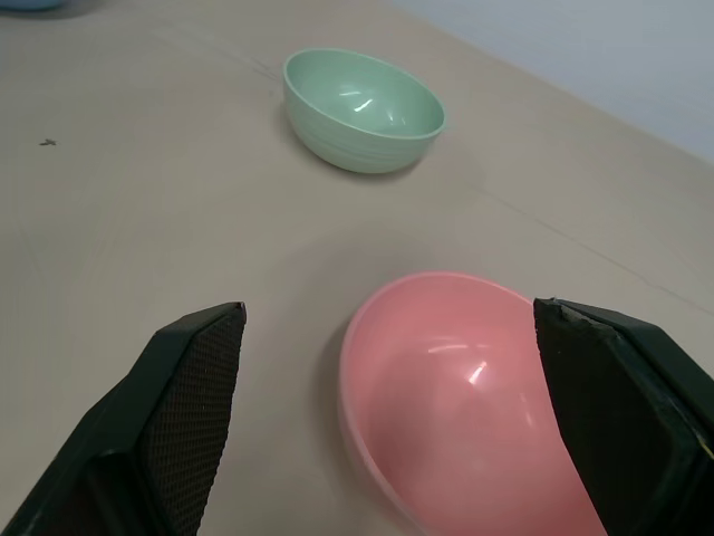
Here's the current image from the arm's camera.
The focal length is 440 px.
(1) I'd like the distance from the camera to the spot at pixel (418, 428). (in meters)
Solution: 0.209 m
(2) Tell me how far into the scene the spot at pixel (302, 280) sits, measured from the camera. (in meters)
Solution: 0.259 m
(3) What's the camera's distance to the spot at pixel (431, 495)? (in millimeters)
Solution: 191 mm
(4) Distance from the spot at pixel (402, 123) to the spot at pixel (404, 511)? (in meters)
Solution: 0.301 m
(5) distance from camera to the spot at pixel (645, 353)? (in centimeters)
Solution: 6.8 cm
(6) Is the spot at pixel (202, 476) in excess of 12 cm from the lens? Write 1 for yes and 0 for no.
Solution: 0
